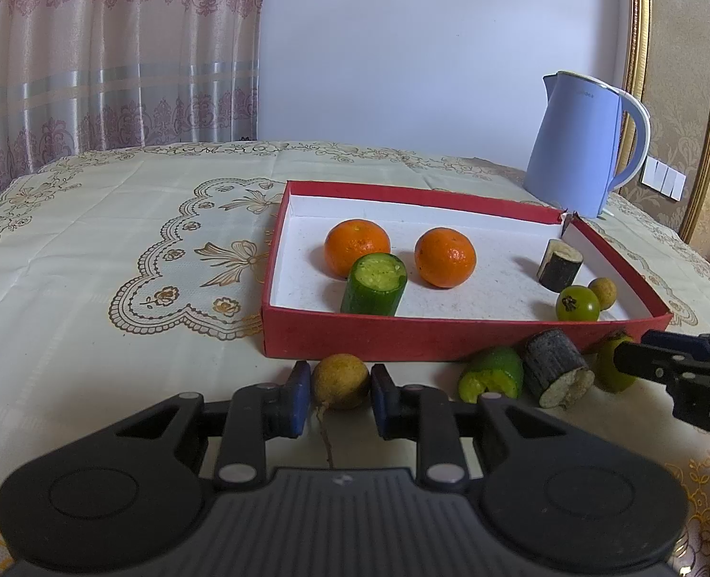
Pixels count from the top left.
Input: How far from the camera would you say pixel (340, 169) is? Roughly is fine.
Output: Maybe 19 inches.
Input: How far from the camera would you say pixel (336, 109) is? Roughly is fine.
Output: Maybe 45 inches.
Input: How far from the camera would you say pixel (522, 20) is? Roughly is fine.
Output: Maybe 30 inches.
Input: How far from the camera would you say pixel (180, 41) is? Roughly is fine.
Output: Maybe 30 inches.
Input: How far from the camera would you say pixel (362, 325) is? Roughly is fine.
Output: Maybe 7 inches.
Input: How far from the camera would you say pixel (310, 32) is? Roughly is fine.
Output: Maybe 39 inches.
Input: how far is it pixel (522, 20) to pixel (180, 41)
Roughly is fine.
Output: I get 41 inches.
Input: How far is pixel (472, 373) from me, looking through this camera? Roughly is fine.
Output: I'd say 6 inches.
